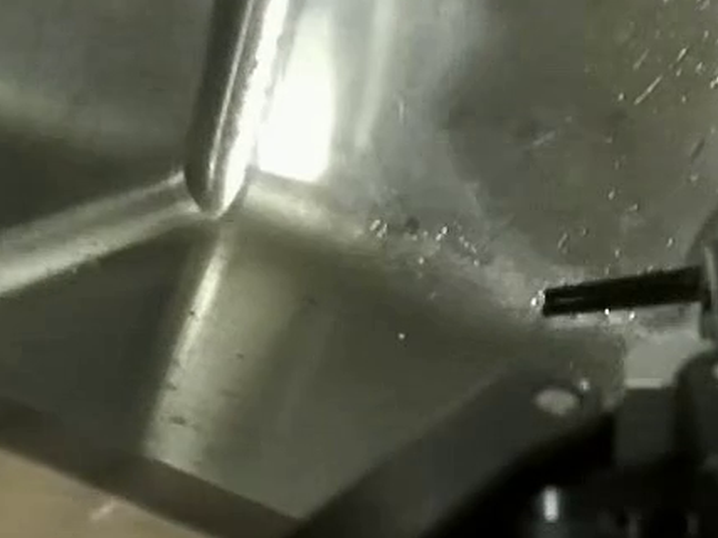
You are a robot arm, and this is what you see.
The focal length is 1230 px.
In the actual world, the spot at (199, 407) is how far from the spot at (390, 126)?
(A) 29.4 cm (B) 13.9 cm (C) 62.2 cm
(B)
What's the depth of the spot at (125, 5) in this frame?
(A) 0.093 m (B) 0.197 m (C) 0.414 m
(C)
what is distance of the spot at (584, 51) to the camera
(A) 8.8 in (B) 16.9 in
(B)
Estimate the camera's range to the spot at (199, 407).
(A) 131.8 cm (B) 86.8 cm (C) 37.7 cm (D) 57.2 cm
(C)
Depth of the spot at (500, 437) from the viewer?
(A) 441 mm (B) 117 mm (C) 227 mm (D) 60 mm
(B)
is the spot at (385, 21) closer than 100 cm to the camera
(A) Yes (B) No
(A)
